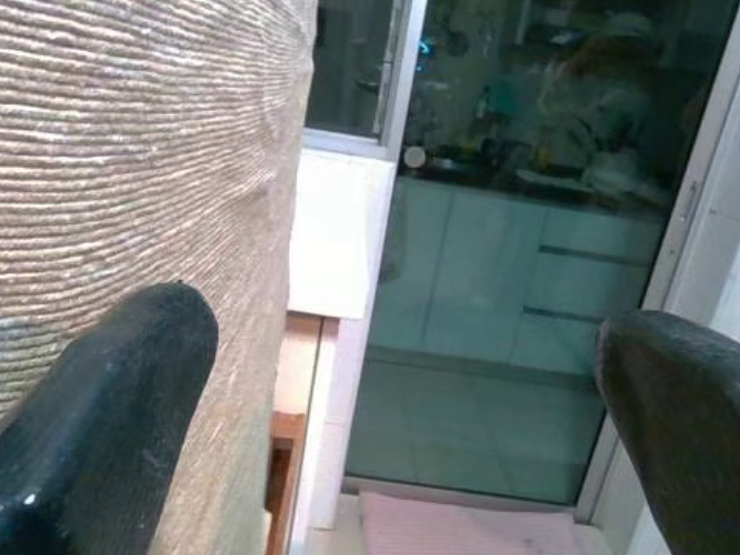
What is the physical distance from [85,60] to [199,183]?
0.037 m

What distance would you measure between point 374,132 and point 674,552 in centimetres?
106.3

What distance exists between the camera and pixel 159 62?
101 millimetres

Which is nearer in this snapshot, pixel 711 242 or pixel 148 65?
pixel 148 65

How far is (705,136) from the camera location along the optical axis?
43.36 inches

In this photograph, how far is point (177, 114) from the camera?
10.7cm

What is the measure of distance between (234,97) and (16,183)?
0.202 ft

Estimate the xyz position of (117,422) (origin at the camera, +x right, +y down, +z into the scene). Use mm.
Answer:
(-27, 15, 66)

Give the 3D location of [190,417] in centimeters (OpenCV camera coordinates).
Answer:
(-2.6, 2.0, 9.1)

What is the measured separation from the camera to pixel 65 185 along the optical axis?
88 millimetres

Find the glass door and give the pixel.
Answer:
[536,208]

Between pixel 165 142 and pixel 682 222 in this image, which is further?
pixel 682 222

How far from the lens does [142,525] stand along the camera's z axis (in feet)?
0.244

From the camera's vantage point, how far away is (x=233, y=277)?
0.155 metres

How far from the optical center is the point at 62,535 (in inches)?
2.26

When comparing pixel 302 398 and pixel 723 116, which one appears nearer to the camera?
pixel 302 398

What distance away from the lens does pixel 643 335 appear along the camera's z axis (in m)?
0.090
